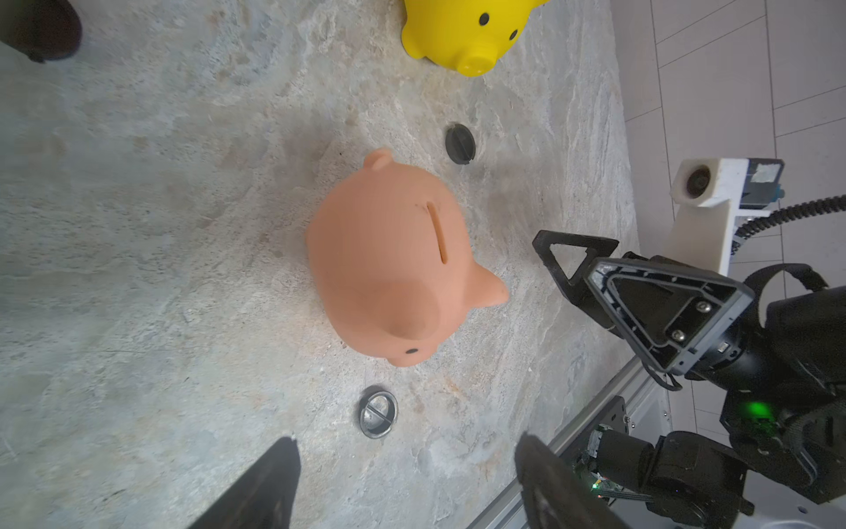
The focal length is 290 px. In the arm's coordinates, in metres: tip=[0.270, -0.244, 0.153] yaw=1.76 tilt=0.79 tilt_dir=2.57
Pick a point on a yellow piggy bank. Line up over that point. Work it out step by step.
Yellow piggy bank: at (462, 34)
Going straight down, the gripper lands at: (298, 368)
Offset right in the image ≈ 0.103 m
Offset up in the image ≈ 0.238 m
Image right, in the arm's axes = (cos(yaw), sin(yaw)) = (cos(1.76), sin(1.76)) = (-0.188, 0.982)
Image up, in the arm's axes = (-sin(yaw), cos(yaw)) = (-0.982, -0.188)
Move = offset right × image right + offset up × image up = 0.103 × (-0.188, 0.982) + 0.238 × (-0.982, -0.188) = (-0.253, 0.056) m
New position = tip + move = (0.270, -0.244) + (-0.253, 0.056) = (0.017, -0.188) m
Distance to move = √((-0.253)² + 0.056²) = 0.259 m
Already lined up (within 0.02 m)? 0.259 ≥ 0.02, so no
